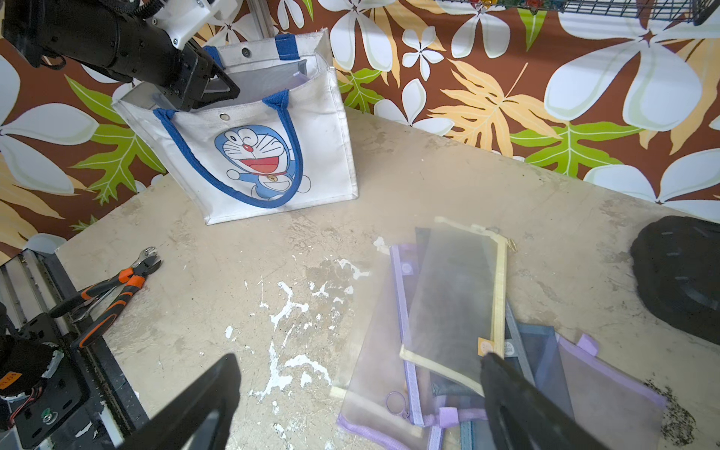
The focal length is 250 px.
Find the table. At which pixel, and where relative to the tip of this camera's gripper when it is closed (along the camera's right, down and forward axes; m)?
[428, 175], offset (0.149, -0.147, 0.442)

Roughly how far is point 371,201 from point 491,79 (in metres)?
0.322

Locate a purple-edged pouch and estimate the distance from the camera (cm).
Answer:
(374, 351), 34.4 cm

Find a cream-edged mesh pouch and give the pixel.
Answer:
[456, 296]

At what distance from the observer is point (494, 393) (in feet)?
0.280

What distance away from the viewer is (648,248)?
0.356 metres

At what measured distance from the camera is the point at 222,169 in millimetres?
444

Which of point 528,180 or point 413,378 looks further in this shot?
point 528,180

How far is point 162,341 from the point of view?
15.22 inches

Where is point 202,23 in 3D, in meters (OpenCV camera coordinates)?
(-0.178, -0.214, 0.288)

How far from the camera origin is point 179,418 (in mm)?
65

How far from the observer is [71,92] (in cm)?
49.2

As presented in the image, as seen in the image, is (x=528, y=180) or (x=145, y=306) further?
(x=528, y=180)

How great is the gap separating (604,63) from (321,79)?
0.435 m

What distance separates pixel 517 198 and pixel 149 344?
667 millimetres

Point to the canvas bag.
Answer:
(323,156)

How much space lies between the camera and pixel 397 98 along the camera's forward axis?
2.106ft

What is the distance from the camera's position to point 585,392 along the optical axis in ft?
0.960

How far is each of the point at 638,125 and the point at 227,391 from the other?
0.628 metres

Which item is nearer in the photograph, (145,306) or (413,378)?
(413,378)

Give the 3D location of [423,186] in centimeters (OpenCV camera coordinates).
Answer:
(13.4, -7.1, 51.8)
